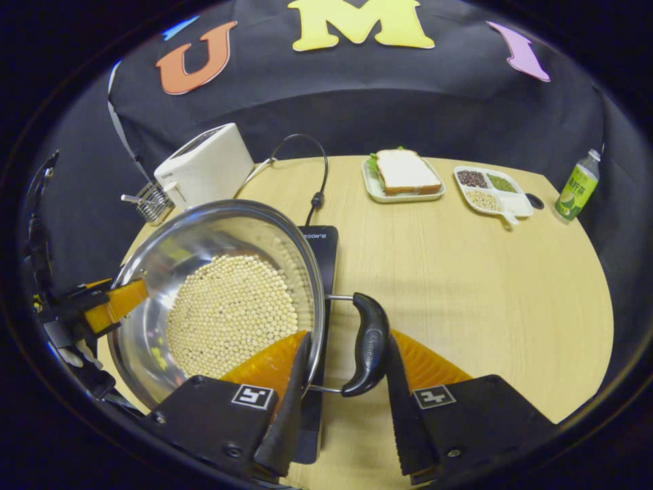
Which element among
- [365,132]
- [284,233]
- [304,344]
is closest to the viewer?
[304,344]

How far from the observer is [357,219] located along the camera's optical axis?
14.62 inches

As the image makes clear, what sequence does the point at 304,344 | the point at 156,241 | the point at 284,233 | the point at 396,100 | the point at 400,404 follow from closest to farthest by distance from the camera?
the point at 400,404 → the point at 304,344 → the point at 284,233 → the point at 156,241 → the point at 396,100

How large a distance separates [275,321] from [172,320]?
0.489ft

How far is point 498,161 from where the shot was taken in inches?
19.63

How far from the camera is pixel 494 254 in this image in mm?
273

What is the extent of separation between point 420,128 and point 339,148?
248 mm

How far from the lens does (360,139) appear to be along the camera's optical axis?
1.846 ft

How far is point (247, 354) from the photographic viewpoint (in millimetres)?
174

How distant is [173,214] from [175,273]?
0.344 metres

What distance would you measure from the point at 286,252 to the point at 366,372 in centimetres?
13.7

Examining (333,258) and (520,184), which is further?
(520,184)

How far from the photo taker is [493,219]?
31.7 centimetres

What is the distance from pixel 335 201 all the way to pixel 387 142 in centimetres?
32.5

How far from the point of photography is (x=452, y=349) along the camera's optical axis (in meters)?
0.203

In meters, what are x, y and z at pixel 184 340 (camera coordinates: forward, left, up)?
(0.192, 0.167, -0.122)

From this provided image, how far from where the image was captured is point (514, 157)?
0.460 m

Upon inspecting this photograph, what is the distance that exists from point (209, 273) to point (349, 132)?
54.4cm

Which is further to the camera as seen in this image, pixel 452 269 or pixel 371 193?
pixel 371 193

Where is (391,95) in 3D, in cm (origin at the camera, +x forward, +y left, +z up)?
(43.3, -15.9, 45.0)

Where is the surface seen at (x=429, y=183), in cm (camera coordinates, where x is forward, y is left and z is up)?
(35.4, -18.5, 12.9)

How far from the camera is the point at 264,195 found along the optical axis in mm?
463

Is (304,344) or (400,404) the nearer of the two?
(400,404)
